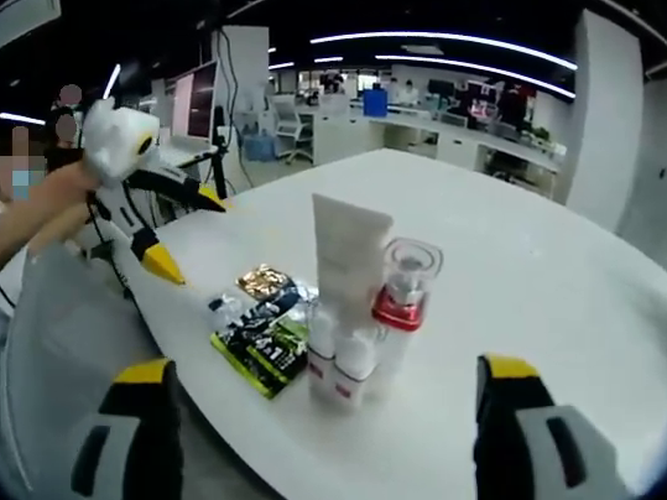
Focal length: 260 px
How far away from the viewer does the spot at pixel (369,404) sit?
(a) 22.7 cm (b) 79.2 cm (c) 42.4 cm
a
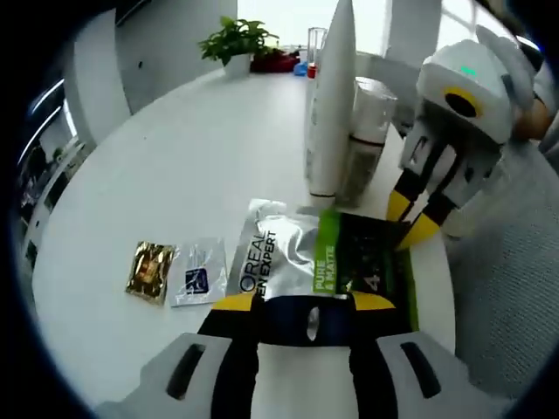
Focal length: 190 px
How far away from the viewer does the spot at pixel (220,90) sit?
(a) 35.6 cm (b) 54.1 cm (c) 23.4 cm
b
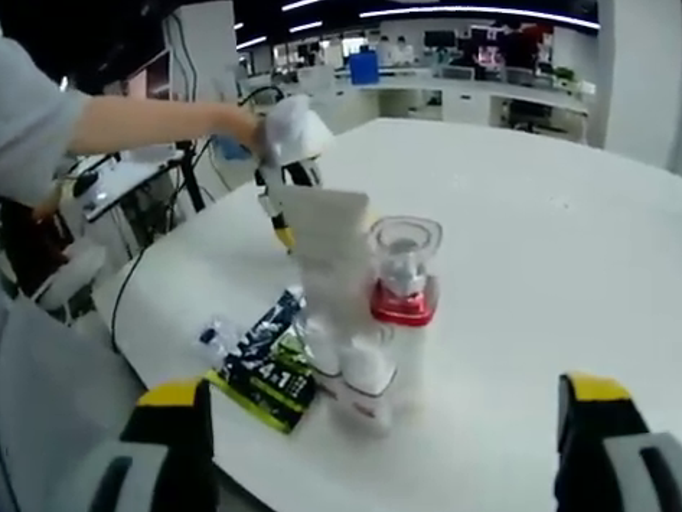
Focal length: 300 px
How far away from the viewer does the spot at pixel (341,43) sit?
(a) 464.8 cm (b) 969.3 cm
a
